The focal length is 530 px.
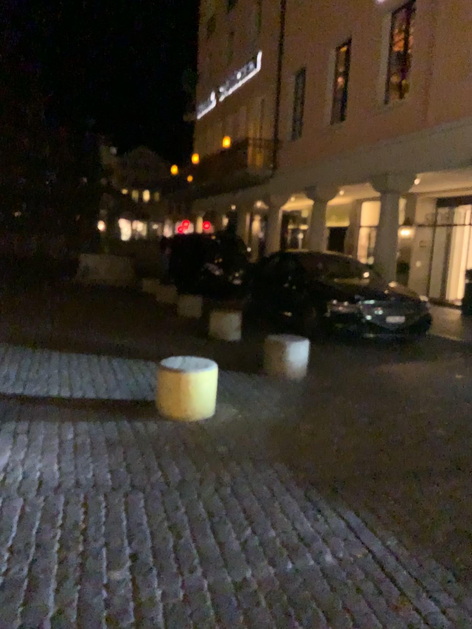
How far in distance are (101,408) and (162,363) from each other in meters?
0.64

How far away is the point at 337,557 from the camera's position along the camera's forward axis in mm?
2477

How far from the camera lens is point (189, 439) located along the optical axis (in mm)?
3877

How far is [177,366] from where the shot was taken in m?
4.31

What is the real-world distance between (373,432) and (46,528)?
2626 mm

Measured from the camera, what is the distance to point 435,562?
250cm

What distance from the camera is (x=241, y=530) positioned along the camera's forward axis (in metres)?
2.67

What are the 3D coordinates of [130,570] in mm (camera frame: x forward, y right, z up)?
(2291, -453, -1136)

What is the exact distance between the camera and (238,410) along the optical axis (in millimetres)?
4578

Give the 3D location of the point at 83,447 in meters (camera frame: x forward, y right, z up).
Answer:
(3.60, -1.03, -0.95)

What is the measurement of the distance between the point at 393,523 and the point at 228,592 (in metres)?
1.11

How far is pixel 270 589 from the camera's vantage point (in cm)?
221

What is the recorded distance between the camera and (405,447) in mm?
3979

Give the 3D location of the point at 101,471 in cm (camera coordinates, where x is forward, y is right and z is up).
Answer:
(325, -82, -101)

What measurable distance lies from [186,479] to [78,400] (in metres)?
1.67

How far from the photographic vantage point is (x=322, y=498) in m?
3.09
